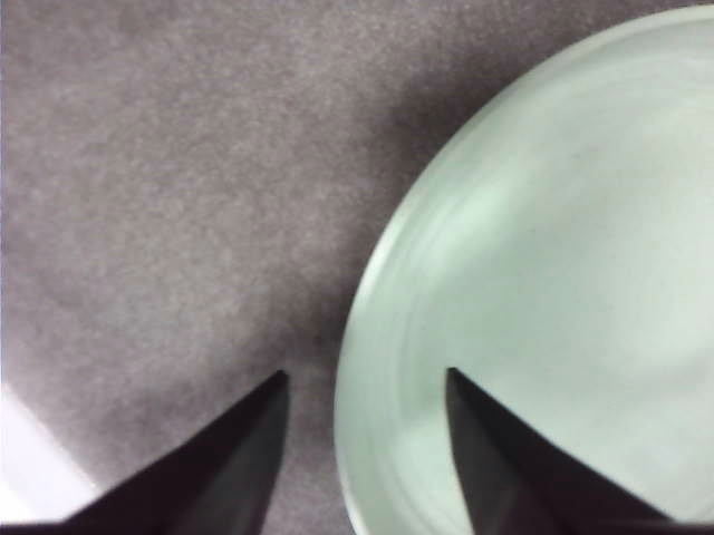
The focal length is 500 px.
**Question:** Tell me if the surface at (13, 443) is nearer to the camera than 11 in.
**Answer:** Yes.

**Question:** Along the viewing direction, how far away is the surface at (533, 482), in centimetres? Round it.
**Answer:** ~8 cm.

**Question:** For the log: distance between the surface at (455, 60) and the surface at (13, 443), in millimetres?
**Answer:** ~155 mm.

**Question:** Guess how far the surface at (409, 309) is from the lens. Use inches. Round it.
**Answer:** ~5 in.

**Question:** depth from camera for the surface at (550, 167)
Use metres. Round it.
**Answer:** ~0.14 m.

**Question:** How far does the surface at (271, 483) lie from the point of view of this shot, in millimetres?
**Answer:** ~107 mm.

